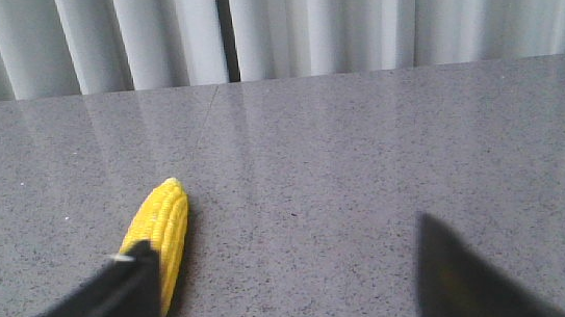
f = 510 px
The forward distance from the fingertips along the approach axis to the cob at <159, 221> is 27.1 centimeters.
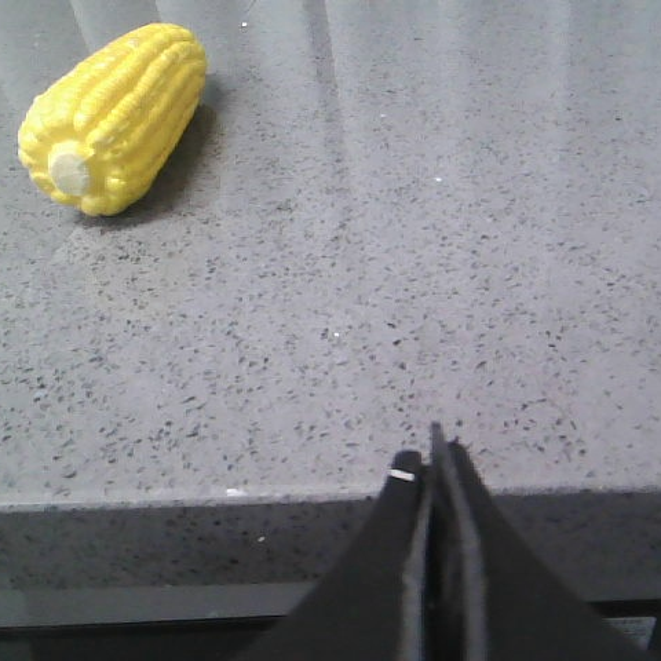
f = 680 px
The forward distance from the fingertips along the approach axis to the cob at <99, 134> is 16.3 centimeters.
